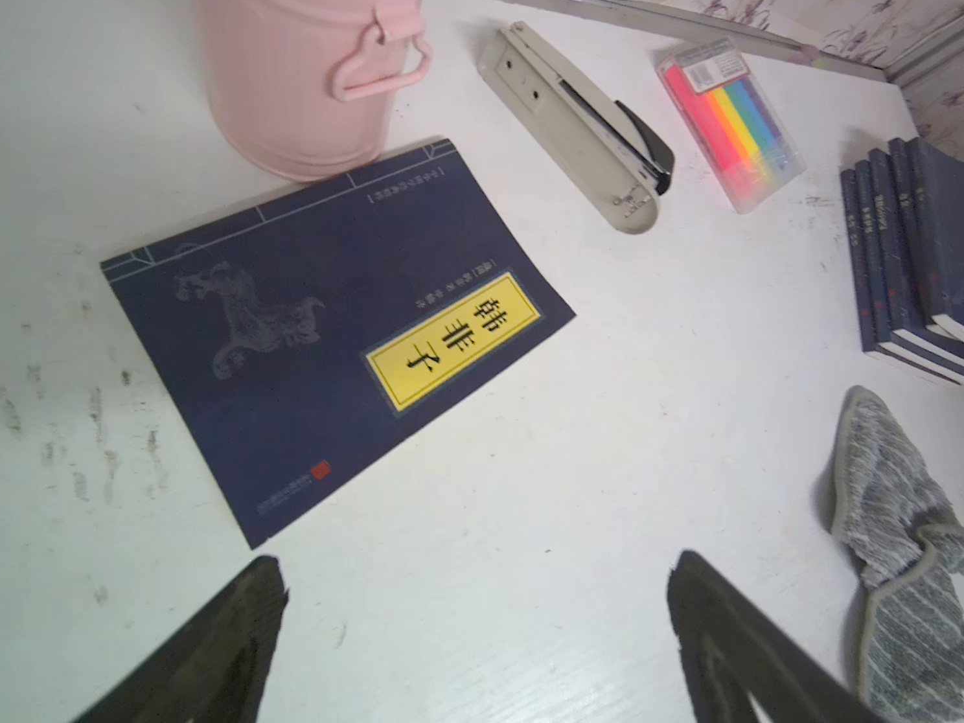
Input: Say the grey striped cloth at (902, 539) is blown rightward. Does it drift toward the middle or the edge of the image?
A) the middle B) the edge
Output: B
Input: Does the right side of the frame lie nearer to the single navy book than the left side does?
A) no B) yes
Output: A
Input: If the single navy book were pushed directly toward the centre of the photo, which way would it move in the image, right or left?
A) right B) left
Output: A
